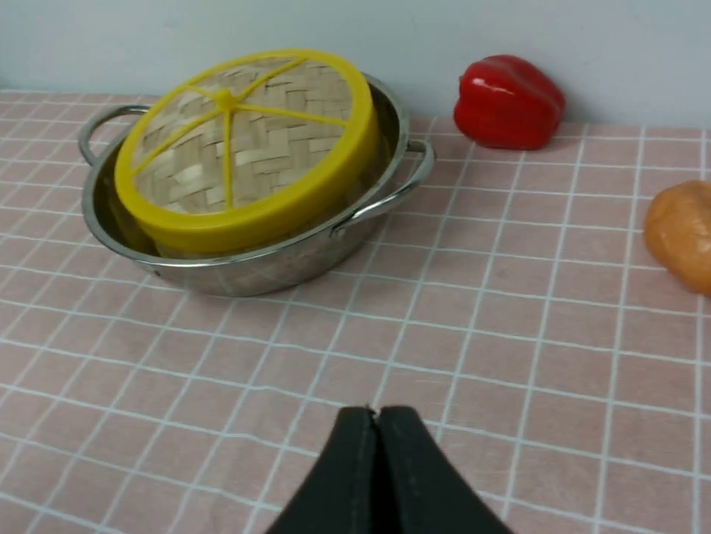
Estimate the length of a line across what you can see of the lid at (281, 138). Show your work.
Real span ≈ 21.3 cm
Endpoints: (120, 198), (372, 105)
Span in the image = √((372 − 120)² + (198 − 105)²) = 269 px
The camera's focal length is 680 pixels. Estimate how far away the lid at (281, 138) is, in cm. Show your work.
Depth = focal length × real span ÷ span in the image = 680 × 21.3 ÷ 269 = 53.8 cm
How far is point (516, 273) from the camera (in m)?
0.506
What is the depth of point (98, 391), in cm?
52.2
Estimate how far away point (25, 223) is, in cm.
70.6
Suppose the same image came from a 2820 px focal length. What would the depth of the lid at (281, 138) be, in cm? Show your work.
Depth = focal length × real span ÷ span in the image = 2820 × 21.3 ÷ 269 = 223.3 cm
